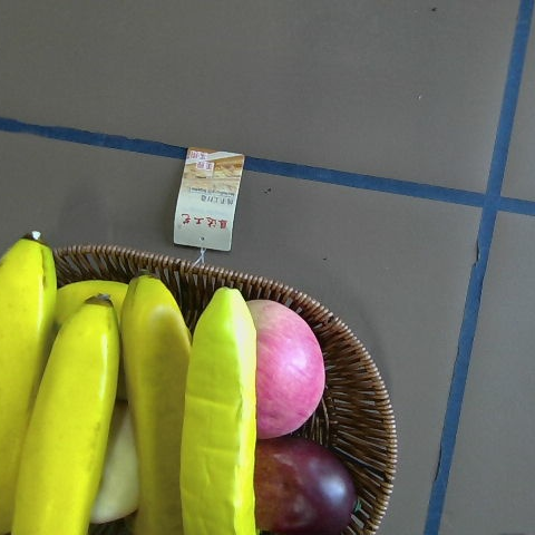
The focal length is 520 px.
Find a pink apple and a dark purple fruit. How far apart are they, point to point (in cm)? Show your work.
Pink apple: at (290, 359), depth ≈ 29.2 cm
Dark purple fruit: at (304, 490), depth ≈ 31.3 cm
Difference in the image plane ≈ 8.4 cm
Depth difference = 31.3 - 29.2 = 2.1 cm
Distance = sqrt(difference in the image plane^2 + depth difference^2) = sqrt(8.4^2 + 2.1^2) = 8.7 cm
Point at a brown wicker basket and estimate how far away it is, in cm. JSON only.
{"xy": [354, 422], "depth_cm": 35.0}
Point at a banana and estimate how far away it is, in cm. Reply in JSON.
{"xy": [12, 340], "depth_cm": 28.1}
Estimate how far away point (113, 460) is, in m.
0.304
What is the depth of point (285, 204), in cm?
37.5
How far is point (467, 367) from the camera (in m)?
0.369
